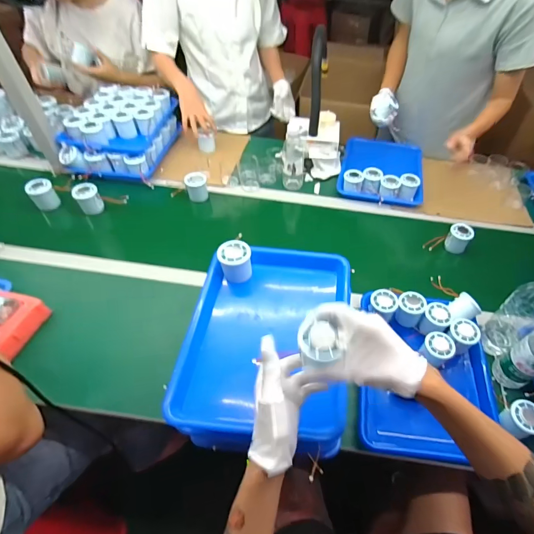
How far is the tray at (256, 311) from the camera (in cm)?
57.2
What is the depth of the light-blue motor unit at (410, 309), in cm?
72.0
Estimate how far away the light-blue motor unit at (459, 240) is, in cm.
87.1
